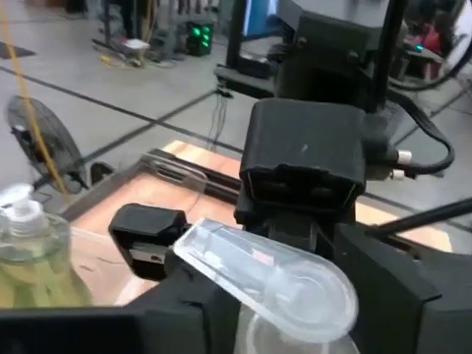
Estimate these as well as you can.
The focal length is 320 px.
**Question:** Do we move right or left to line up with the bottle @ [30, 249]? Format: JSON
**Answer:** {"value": "left"}

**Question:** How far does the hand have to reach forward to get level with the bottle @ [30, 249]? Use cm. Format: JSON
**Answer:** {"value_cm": 14.6}

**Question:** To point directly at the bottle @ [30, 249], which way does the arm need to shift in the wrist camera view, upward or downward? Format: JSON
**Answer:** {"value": "down"}

